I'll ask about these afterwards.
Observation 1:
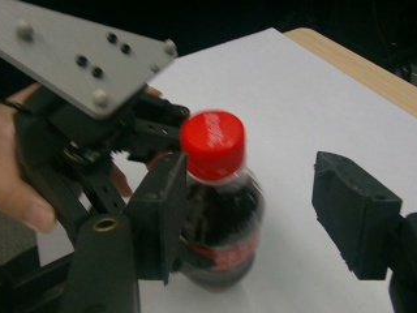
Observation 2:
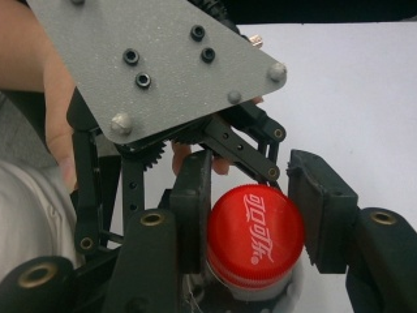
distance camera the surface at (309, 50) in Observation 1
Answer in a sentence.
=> The surface at (309, 50) in Observation 1 is at a depth of 55 centimeters.
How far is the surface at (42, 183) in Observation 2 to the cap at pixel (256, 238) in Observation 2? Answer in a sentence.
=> From the surface at (42, 183) in Observation 2 to the cap at pixel (256, 238) in Observation 2 it is 37 centimeters.
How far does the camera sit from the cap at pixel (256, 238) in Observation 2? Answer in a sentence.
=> The camera is separated from the cap at pixel (256, 238) in Observation 2 by 9 centimeters.
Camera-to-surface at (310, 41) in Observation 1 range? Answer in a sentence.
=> Seen from the camera, the surface at (310, 41) in Observation 1 lies at a depth of 58 centimeters.
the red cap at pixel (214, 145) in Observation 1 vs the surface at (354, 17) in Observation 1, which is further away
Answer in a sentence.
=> Of the red cap at pixel (214, 145) in Observation 1 and the surface at (354, 17) in Observation 1, the more remote from the camera is the surface at (354, 17) in Observation 1.
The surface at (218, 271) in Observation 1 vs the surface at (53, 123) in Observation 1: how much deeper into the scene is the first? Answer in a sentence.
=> How much farther the surface at (218, 271) in Observation 1 is than the surface at (53, 123) in Observation 1 from the camera: 3 centimeters.
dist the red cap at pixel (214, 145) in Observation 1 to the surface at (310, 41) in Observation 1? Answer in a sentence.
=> Going straight from the red cap at pixel (214, 145) in Observation 1 to the surface at (310, 41) in Observation 1 covers 55 centimeters.
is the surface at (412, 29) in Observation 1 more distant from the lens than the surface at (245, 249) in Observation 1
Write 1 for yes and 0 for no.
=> 1
